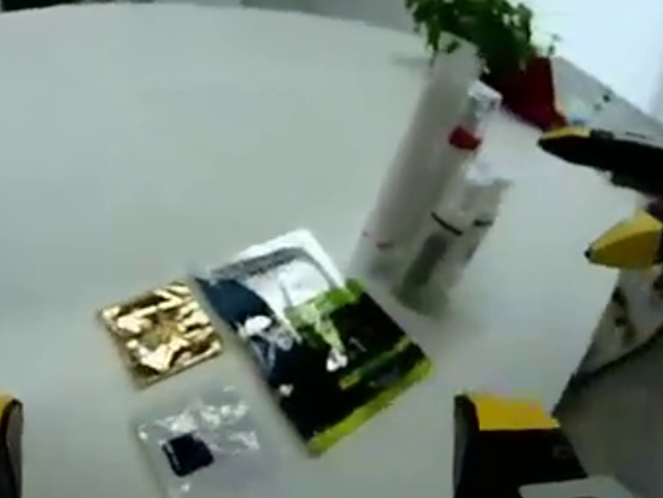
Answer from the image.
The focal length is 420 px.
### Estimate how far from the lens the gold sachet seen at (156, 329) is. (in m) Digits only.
0.249

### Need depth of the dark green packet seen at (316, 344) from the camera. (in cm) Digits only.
28.1

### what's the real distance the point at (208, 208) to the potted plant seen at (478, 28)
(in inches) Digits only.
34.7

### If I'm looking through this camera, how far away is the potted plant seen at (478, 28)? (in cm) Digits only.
89.5

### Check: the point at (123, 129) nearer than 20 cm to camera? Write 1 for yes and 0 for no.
0

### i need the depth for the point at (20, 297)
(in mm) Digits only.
222

